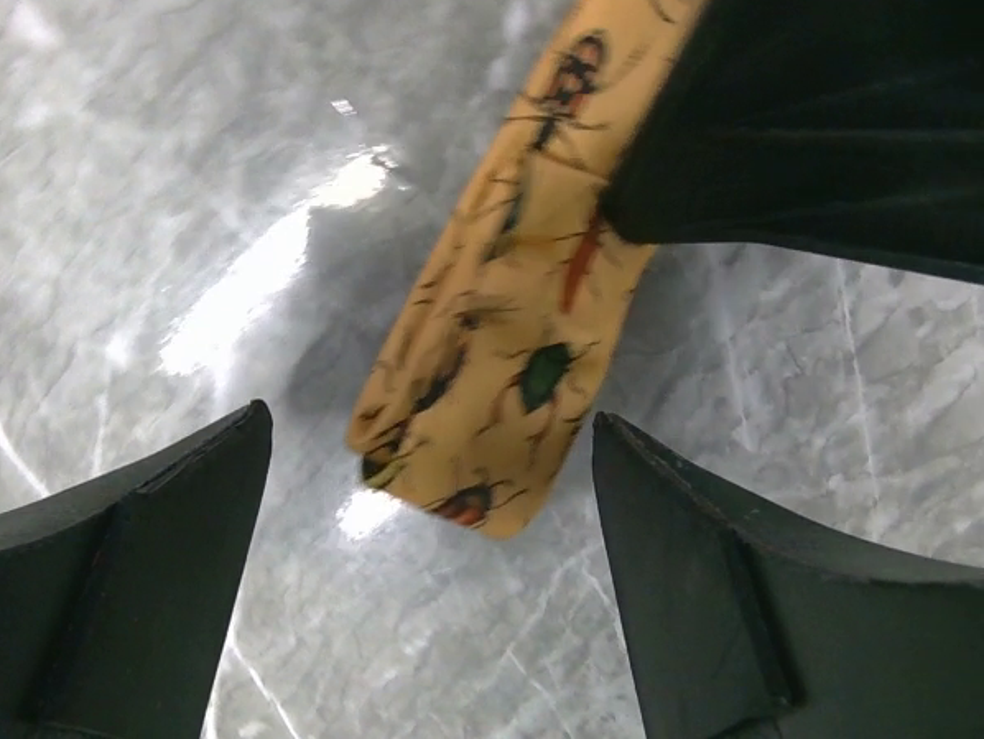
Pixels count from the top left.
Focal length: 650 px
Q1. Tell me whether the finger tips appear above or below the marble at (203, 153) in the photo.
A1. below

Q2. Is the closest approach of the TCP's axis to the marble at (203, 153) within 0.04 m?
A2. no

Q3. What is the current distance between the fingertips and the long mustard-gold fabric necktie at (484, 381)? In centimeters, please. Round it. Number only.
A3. 2

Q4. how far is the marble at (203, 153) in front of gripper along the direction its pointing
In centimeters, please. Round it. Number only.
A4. 5

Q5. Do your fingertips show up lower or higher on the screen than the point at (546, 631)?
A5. higher

